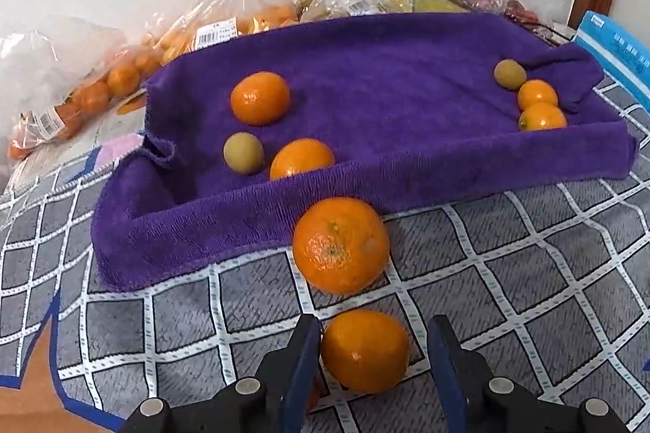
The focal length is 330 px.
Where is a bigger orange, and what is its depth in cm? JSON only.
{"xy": [341, 246], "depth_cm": 12.9}
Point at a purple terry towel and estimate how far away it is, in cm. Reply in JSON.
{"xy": [404, 98], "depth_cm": 23.1}
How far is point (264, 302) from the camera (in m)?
0.14
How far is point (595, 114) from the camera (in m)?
0.20
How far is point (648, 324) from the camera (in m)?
0.13
